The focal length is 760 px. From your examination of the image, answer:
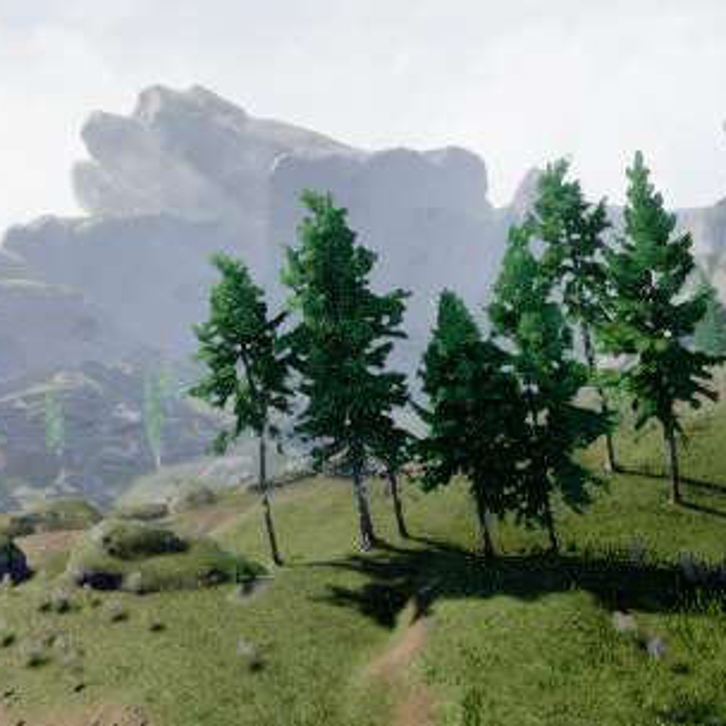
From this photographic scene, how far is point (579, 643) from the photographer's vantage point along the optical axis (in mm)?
20783

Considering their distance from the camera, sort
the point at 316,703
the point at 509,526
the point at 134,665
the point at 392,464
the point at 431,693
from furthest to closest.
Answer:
the point at 509,526
the point at 392,464
the point at 134,665
the point at 316,703
the point at 431,693

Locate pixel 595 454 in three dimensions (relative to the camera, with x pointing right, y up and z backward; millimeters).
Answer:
(11281, -4278, -42394)

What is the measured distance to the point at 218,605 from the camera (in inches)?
1056

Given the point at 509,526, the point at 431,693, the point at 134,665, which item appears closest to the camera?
the point at 431,693

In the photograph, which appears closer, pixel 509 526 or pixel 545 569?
pixel 545 569

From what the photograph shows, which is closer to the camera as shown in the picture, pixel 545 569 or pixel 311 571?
pixel 545 569

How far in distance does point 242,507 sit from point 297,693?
4422 centimetres

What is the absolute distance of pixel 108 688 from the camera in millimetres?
23793

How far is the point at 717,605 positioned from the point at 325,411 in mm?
12347

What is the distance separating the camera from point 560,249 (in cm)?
3418

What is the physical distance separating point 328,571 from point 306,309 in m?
9.52

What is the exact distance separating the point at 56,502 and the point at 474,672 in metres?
50.9

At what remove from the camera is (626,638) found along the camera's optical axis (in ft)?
66.9

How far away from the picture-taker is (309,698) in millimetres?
22440

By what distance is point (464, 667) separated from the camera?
67.7 ft

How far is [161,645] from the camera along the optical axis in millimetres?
25449

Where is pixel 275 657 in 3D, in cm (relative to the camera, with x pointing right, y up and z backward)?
(-285, -864, -2433)

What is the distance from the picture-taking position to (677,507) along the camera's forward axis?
32842 millimetres

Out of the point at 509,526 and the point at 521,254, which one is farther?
the point at 509,526

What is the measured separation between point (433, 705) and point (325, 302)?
13.6 metres

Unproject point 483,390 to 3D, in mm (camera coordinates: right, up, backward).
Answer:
(3508, -690, -25109)

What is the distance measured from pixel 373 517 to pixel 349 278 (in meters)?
12.4
